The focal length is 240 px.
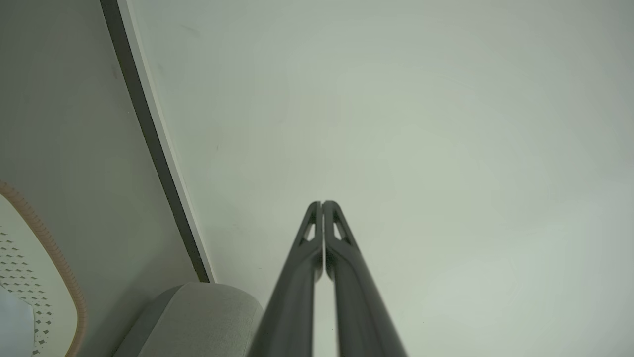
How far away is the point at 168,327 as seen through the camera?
56.5 centimetres

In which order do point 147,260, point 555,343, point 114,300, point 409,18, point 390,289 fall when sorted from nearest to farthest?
point 409,18 → point 114,300 → point 147,260 → point 390,289 → point 555,343

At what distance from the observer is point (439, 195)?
725 mm

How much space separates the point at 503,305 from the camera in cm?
97.7

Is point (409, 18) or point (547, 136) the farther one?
point (547, 136)

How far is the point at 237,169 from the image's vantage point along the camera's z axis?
2.321 ft

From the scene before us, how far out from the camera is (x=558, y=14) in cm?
48.1

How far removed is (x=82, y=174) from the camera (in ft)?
1.614

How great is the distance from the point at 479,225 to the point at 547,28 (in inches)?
21.58

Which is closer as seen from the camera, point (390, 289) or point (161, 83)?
point (161, 83)

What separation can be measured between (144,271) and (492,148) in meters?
1.034

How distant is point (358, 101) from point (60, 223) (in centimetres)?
68.6

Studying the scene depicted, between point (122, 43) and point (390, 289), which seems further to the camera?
point (390, 289)

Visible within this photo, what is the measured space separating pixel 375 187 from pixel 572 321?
47.58 inches

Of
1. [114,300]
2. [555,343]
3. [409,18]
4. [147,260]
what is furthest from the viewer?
[555,343]

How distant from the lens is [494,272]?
0.880 meters

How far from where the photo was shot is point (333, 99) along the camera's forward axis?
596 millimetres

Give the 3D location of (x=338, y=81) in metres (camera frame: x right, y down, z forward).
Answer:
(0.049, -0.257, 0.575)

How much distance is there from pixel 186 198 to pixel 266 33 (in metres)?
0.534

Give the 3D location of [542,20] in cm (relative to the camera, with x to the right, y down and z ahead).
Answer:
(48.9, -36.7, 49.0)

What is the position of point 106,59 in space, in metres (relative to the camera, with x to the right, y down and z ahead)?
(-0.490, -0.300, 0.533)

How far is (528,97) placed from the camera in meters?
0.573

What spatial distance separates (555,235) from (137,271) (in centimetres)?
130.5
